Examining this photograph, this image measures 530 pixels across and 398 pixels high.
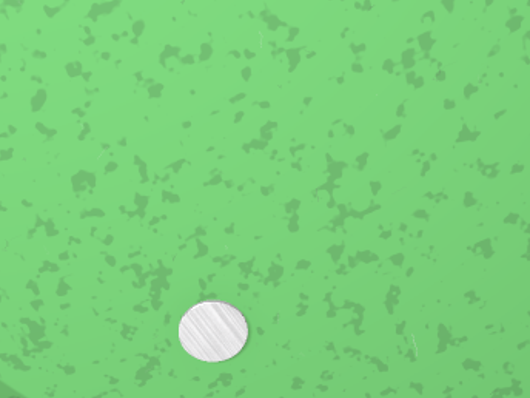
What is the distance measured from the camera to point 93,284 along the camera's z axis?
0.24 m

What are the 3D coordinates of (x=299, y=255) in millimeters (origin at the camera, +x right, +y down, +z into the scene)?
(12, 20, 239)

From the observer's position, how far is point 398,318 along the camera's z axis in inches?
9.91

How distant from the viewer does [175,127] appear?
0.22 meters

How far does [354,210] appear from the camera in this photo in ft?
0.77

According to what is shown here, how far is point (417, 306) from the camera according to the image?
0.25 metres

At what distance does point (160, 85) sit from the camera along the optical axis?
8.37 inches

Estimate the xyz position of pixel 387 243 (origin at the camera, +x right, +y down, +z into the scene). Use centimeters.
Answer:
(4.3, 1.6, 24.0)

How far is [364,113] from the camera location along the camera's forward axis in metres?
0.22

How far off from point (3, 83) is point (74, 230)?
2.15 inches

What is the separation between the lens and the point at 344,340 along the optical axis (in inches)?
9.98

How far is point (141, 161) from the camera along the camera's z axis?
0.726 feet

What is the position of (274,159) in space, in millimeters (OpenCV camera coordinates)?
(3, -13, 225)
